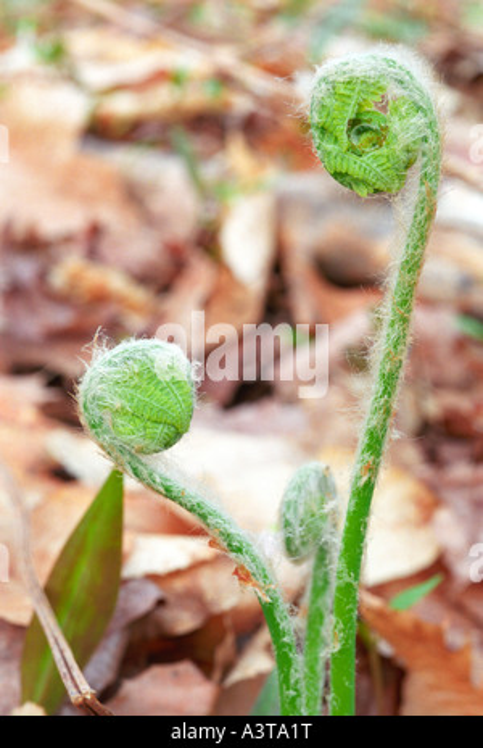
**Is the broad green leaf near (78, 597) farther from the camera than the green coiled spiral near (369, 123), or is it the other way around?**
The broad green leaf.

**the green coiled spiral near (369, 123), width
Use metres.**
0.025m.

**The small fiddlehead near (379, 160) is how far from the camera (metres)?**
0.266m.

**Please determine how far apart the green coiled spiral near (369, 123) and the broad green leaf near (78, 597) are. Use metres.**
0.129m.

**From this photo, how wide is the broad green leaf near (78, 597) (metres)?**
0.016m.

